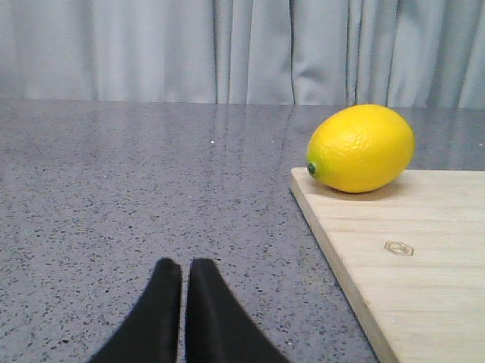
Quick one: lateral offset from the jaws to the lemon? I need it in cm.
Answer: 12.9 to the right
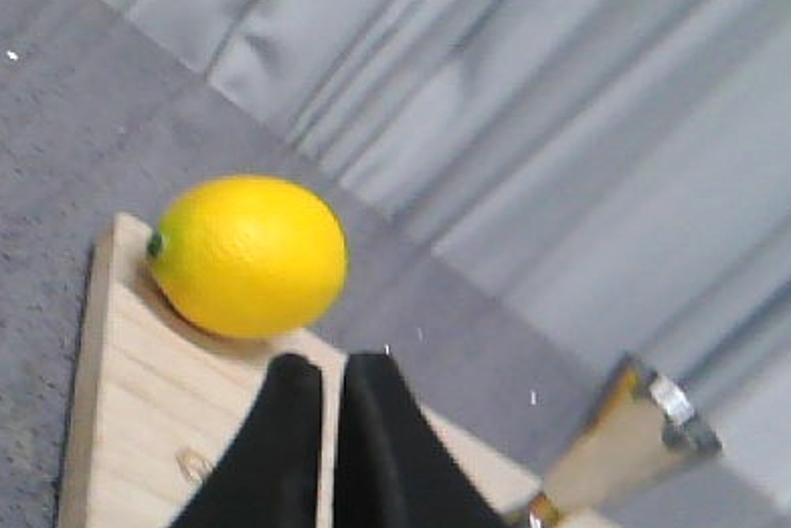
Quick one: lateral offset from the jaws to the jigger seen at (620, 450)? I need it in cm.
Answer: 10.2 to the right
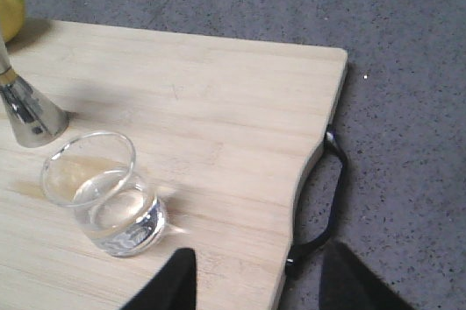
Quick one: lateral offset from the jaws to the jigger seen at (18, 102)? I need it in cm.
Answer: 16.5 to the left
